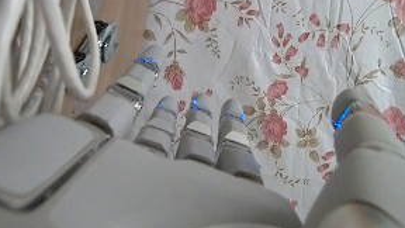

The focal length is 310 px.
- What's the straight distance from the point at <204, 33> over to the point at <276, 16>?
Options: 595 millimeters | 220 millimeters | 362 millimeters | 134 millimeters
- 134 millimeters
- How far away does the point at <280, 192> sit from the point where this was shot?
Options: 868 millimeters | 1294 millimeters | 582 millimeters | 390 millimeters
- 582 millimeters
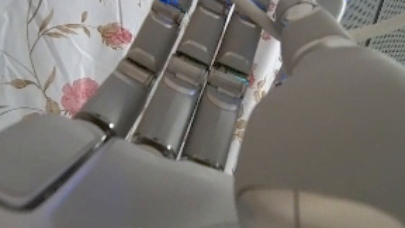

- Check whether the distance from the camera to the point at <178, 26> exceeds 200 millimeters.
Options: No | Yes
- No
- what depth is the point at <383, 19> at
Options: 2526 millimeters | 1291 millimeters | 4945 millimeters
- 1291 millimeters
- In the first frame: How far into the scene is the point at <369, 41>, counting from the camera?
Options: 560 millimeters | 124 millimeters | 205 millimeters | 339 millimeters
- 560 millimeters
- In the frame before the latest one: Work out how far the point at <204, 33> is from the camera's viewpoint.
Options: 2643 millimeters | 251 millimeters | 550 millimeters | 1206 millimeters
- 550 millimeters
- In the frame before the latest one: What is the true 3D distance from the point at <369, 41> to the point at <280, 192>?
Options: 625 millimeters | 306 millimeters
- 306 millimeters
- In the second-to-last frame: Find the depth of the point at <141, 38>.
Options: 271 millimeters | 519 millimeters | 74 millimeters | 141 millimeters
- 519 millimeters
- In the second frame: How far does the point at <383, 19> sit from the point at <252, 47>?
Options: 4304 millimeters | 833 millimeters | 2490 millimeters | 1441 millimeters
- 1441 millimeters
